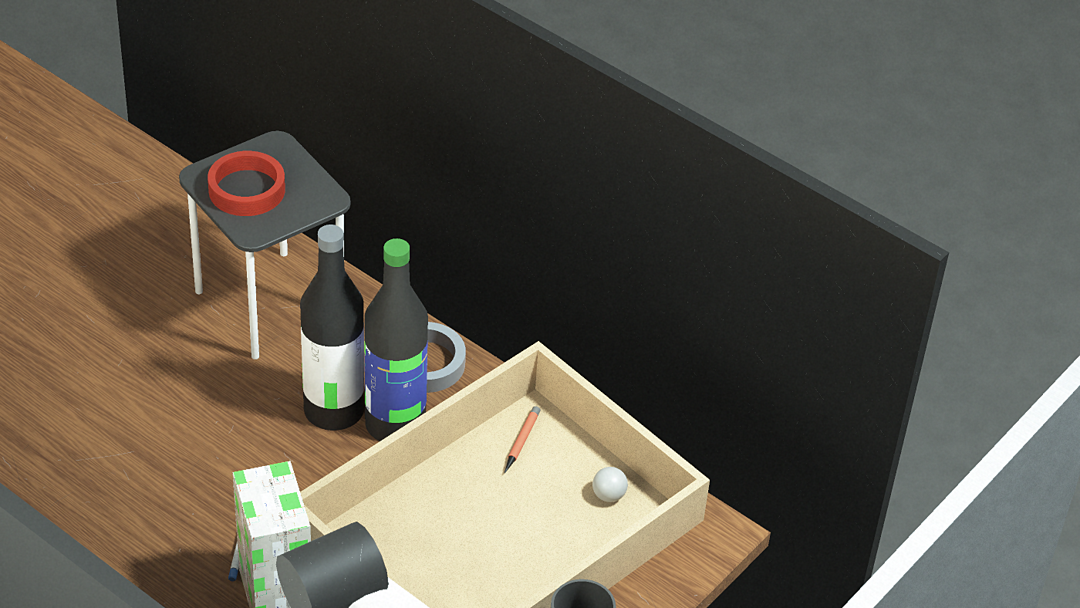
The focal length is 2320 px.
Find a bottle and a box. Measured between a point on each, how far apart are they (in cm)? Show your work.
Bottle: at (395, 349), depth ≈ 275.1 cm
Box: at (267, 528), depth ≈ 254.1 cm
Offset in the image plane ≈ 23.1 cm
Depth offset = 275.1 - 254.1 = 21.0 cm
Distance = √(offset in the image plane² + depth offset²) = √(23.1² + 21.0²) = 31.2 cm
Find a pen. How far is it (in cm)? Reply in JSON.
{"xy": [522, 437], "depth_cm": 287.2}
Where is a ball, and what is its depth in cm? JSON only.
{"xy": [609, 484], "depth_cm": 278.9}
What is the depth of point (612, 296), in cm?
323.7
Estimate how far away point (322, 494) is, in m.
2.728
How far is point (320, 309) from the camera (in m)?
2.745
